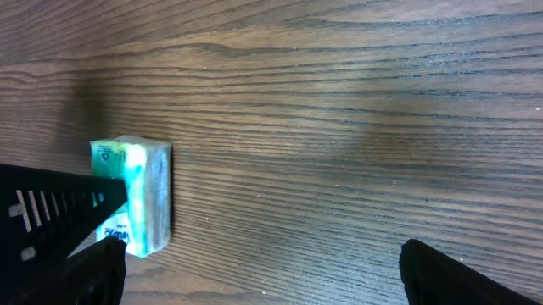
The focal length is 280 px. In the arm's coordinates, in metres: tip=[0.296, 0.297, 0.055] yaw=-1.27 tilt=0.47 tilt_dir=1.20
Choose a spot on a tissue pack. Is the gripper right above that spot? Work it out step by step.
Tissue pack: pixel (129, 158)
Spot straight below the gripper: (312, 199)
Gap right in the image ≈ -0.115 m
Gap up in the image ≈ 0.019 m
Image right, in the arm's axes = (cos(yaw), sin(yaw)) = (cos(-1.27), sin(-1.27)) = (0.296, -0.955)
Image up, in the arm's axes = (-sin(yaw), cos(yaw)) = (0.955, 0.296)
Move = gap right × image right + gap up × image up = -0.115 × (0.296, -0.955) + 0.019 × (0.955, 0.296) = (-0.016, 0.115) m
Target = tip + move = (0.296, 0.297) + (-0.016, 0.115) = (0.280, 0.412) m
Length of the move = √((-0.016)² + 0.115²) = 0.116 m
Lined up (within 0.02 m)? 0.116 ≥ 0.02, so no
